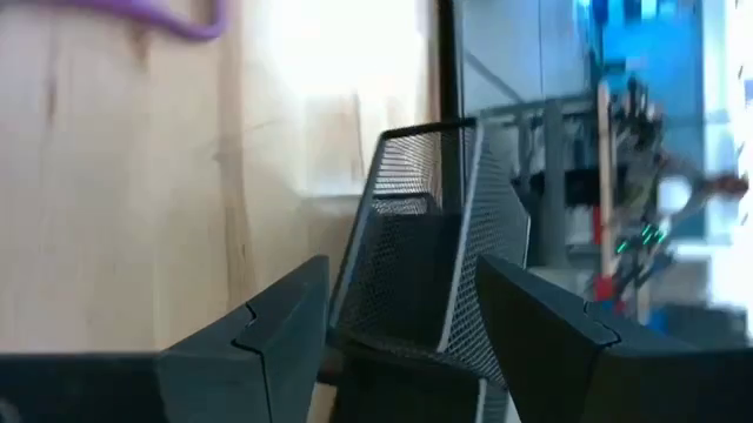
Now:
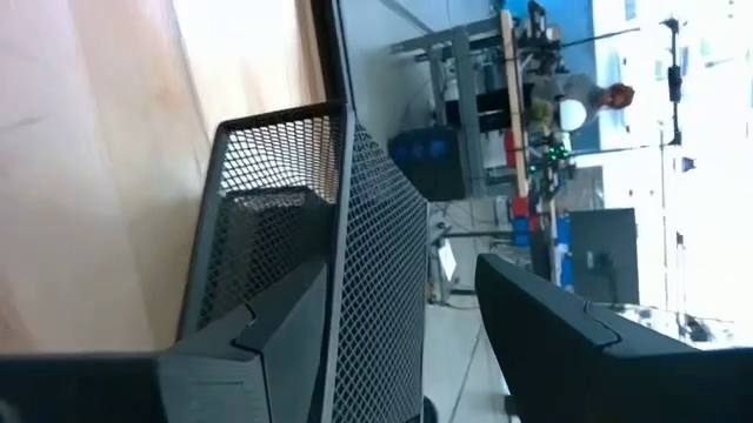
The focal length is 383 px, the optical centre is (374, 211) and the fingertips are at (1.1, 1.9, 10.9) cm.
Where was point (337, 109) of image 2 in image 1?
[469, 121]
